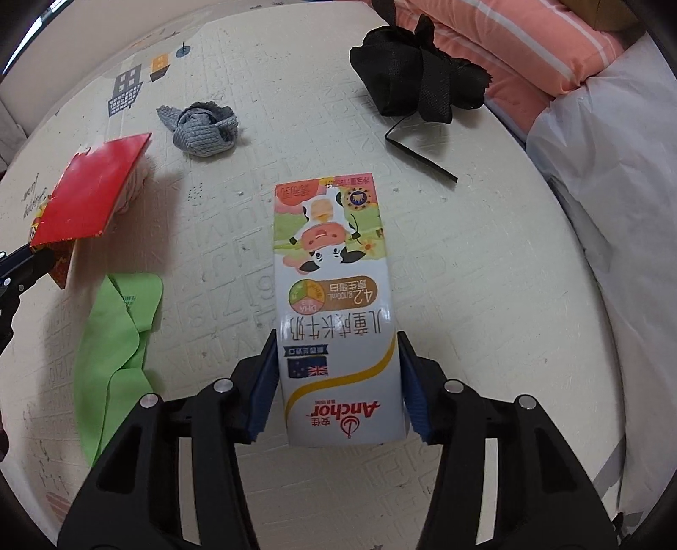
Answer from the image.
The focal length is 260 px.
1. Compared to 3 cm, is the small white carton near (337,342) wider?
yep
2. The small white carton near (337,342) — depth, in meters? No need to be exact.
The depth is 0.10 m.
